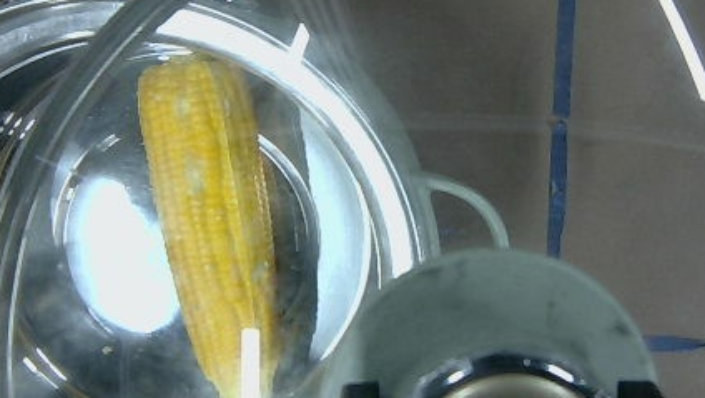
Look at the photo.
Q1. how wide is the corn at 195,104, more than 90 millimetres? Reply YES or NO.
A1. NO

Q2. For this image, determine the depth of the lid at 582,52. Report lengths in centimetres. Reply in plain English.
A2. The camera is separated from the lid at 582,52 by 44.0 centimetres.

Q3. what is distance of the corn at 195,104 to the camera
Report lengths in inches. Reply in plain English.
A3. In this image, the depth of the corn at 195,104 is roughly 13.1 inches.

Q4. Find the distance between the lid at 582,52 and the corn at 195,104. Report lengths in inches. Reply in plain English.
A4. The estimated distance from the corn at 195,104 to the lid at 582,52 is 8.6 inches.

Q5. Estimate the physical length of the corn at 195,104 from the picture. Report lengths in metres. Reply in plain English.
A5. The object referred to as the corn at 195,104 is roughly 0.141 metres long.

